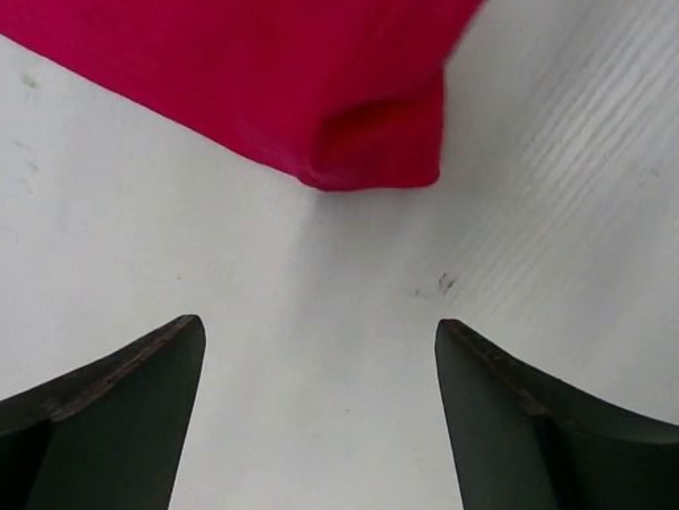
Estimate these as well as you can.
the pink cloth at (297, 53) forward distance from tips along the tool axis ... 0.086 m
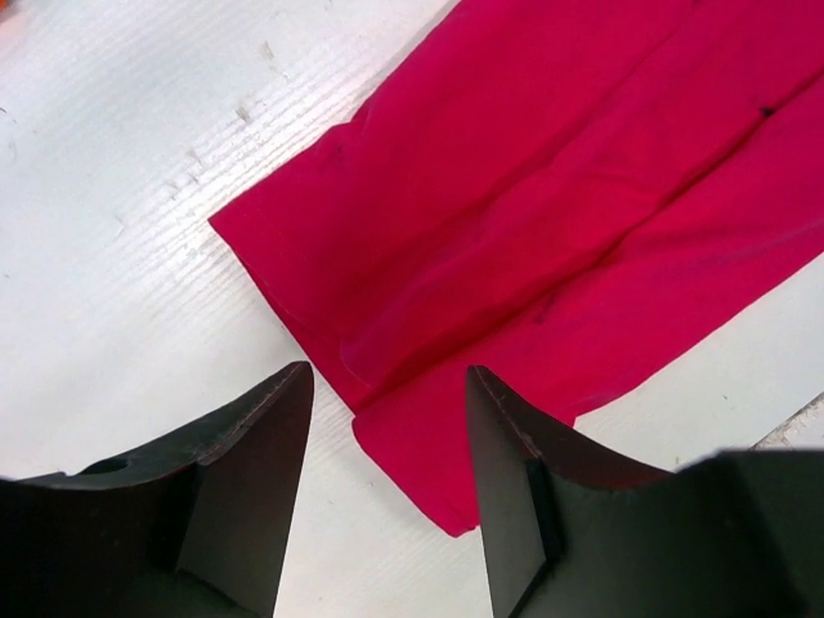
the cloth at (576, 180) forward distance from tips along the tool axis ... 0.129 m
